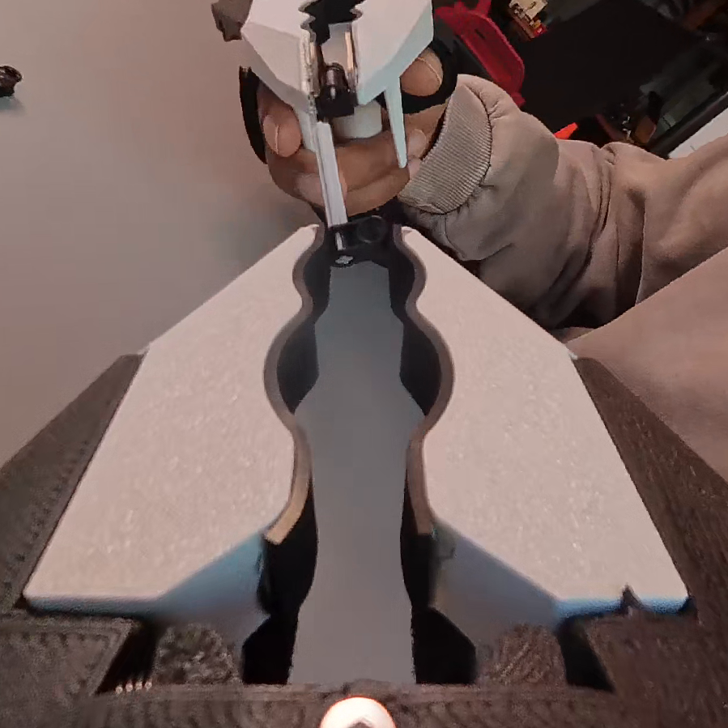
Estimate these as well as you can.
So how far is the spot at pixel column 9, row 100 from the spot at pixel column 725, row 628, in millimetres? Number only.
261
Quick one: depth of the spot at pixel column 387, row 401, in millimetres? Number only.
298
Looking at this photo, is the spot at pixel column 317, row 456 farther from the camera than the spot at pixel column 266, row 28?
Yes
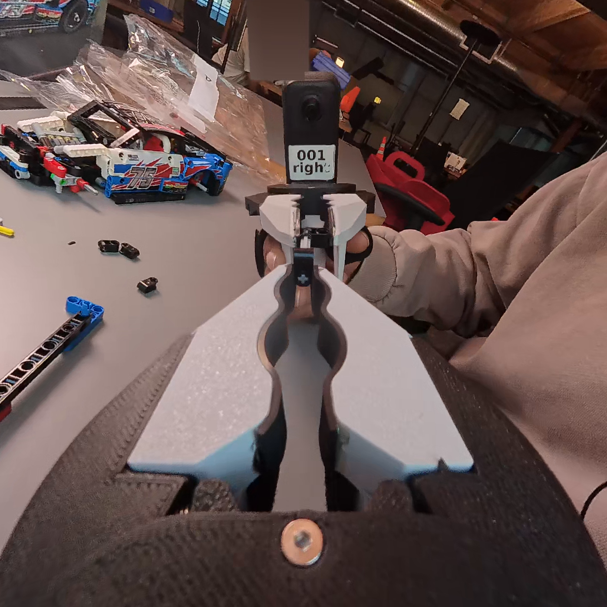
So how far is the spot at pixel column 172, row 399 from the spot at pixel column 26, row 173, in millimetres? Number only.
354
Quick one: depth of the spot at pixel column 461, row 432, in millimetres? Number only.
70
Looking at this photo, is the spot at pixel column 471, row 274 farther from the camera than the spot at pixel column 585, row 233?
Yes
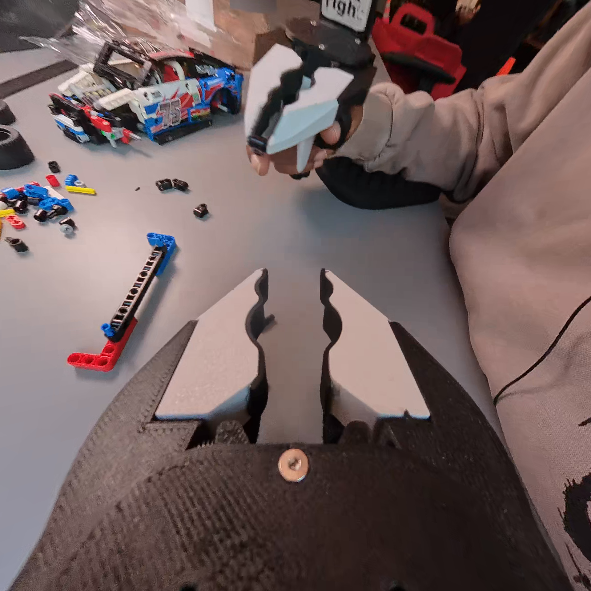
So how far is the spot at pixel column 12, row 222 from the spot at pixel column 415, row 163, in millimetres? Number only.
411
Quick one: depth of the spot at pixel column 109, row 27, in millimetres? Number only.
389
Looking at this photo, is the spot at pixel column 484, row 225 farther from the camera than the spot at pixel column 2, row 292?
Yes
